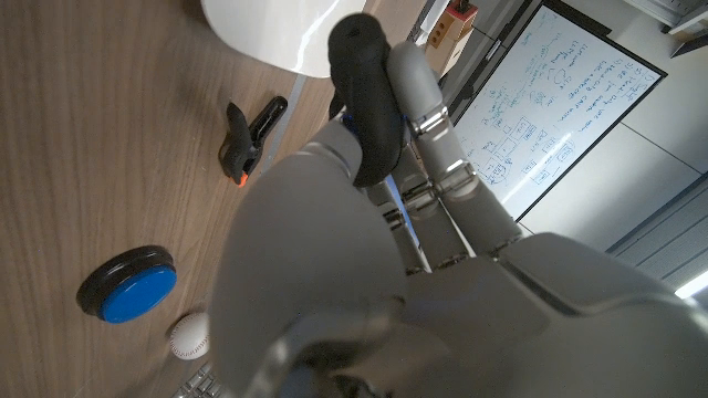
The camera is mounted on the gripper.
Give me the depth of the whiteboard at (553, 101).
Options: 3.28 m | 1.58 m
Answer: 1.58 m
the depth at point (478, 81)?
Options: 1.72 m | 1.15 m | 2.57 m
Answer: 1.72 m
Compared with point (71, 34), is point (85, 202) closer to the camera?
Options: Yes | No
Answer: No
